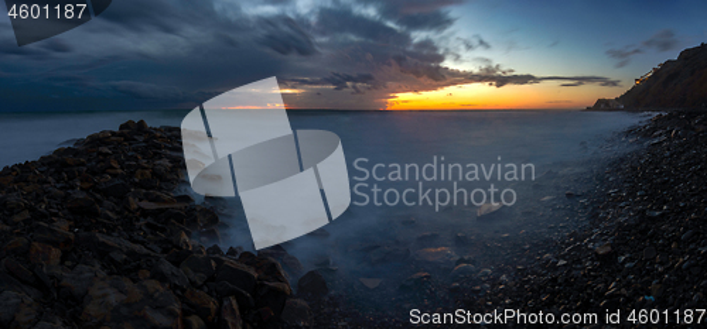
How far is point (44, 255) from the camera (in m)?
3.396
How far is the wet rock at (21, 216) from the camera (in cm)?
408.2
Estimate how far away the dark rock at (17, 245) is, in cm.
338.3
